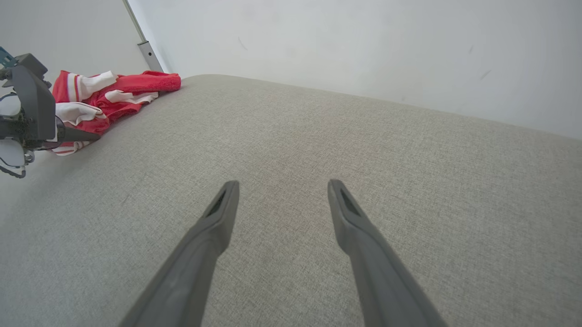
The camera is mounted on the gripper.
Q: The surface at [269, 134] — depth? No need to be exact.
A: 26 centimetres.
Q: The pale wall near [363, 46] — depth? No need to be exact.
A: 43 centimetres.
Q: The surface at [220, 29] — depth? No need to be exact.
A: 63 centimetres.
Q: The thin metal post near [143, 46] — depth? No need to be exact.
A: 83 centimetres.
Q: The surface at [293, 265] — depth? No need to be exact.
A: 15 centimetres.
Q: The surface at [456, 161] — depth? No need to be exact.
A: 20 centimetres.
